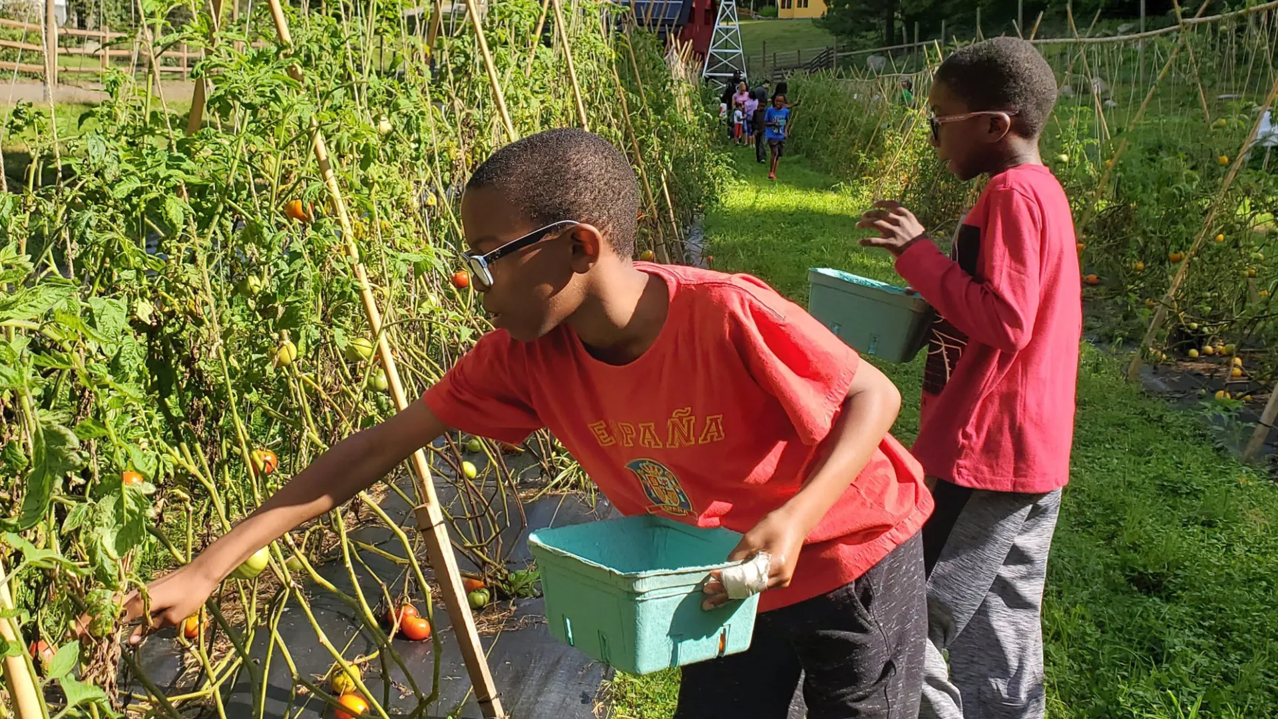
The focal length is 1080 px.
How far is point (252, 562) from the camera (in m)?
1.653
